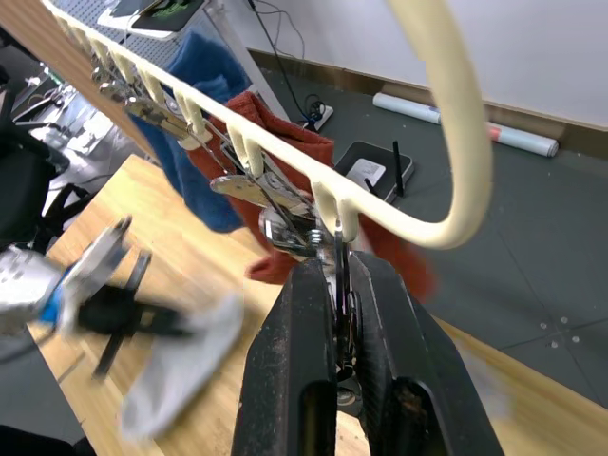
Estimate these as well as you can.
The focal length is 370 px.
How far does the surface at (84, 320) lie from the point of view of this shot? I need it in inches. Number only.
12.6
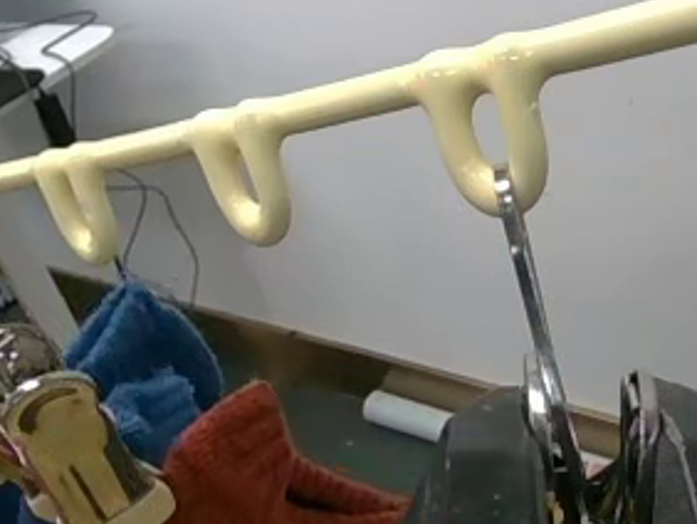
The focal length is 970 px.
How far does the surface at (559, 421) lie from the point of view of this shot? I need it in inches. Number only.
3.5
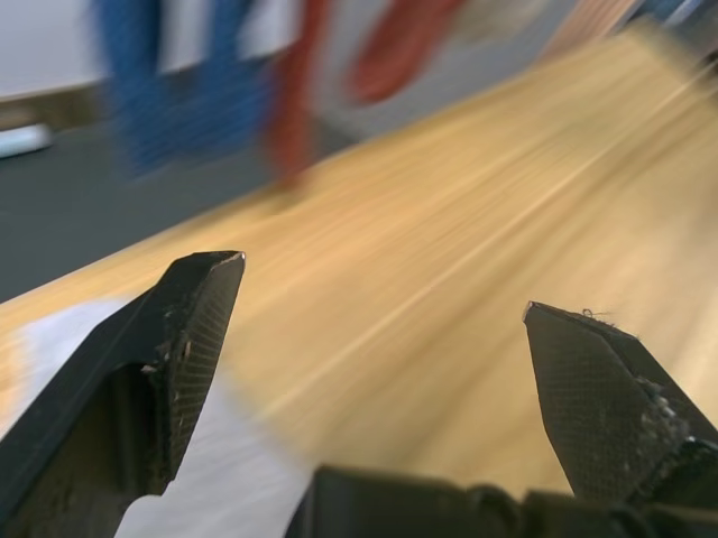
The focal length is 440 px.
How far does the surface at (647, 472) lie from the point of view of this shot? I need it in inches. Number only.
2.5
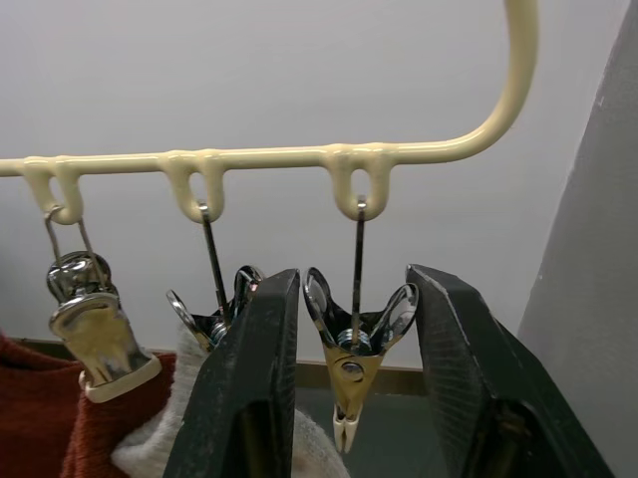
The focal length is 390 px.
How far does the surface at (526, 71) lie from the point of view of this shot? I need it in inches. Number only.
3.9
